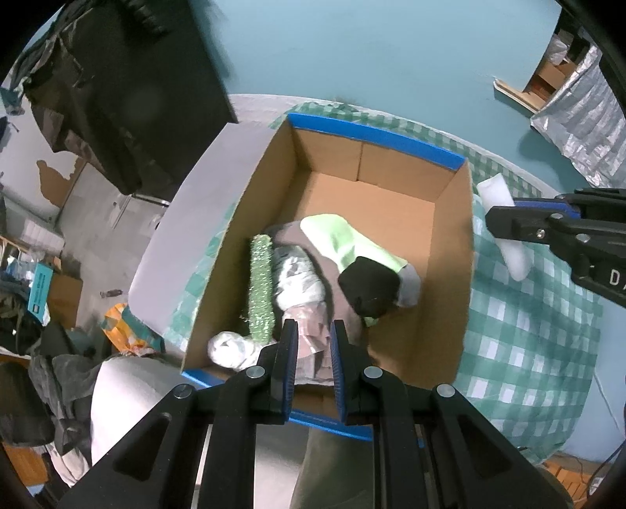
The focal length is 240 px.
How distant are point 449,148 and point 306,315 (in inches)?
32.99

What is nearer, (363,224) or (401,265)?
(401,265)

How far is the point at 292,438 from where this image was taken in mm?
600

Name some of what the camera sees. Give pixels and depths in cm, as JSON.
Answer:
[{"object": "glittery green roll", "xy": [259, 282], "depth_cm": 22.2}, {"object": "black pouch", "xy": [370, 285], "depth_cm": 21.4}, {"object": "lime green cloth", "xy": [344, 239], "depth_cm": 28.1}]

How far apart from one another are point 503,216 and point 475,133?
0.856 m

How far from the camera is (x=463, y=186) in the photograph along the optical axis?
0.723ft

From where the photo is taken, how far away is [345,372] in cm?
8.2

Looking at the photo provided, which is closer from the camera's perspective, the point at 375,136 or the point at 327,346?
the point at 327,346

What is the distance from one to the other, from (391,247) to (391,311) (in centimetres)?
8.4

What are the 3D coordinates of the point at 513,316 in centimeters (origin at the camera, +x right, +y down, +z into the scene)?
(30.8, 8.0, 26.4)

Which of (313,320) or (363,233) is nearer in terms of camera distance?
(313,320)

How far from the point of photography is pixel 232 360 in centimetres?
20.9

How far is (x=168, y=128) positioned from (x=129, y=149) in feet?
0.508

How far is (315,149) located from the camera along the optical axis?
294 mm

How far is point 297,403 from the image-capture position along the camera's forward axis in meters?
0.193

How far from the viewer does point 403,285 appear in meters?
0.248

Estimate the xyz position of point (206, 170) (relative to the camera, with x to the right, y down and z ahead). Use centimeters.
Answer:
(-17.8, -15.9, 35.8)

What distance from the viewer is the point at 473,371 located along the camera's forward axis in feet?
0.818
